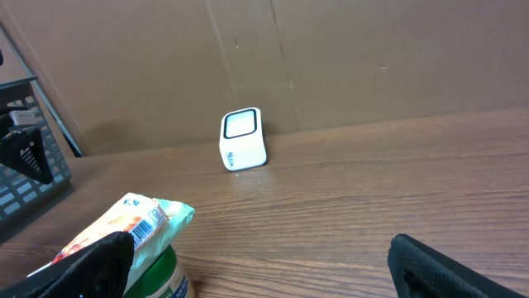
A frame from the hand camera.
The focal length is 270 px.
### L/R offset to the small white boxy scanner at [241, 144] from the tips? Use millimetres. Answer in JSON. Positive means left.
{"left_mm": 43}

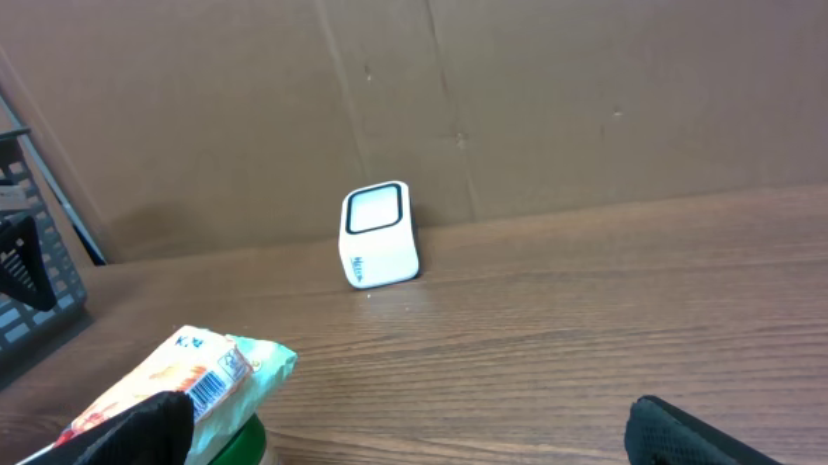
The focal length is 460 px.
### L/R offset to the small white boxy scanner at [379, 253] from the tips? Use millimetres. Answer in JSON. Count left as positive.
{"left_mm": 40}

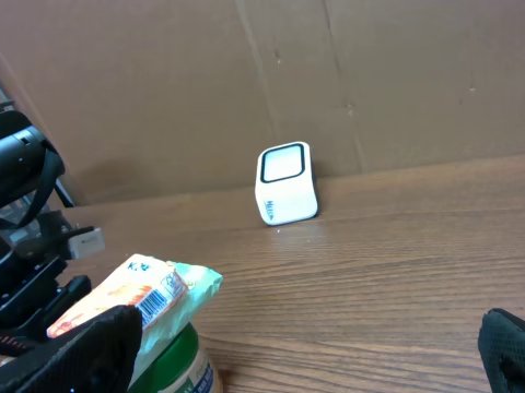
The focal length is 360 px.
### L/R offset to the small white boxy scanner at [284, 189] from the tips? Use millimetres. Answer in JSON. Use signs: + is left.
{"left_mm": 43}

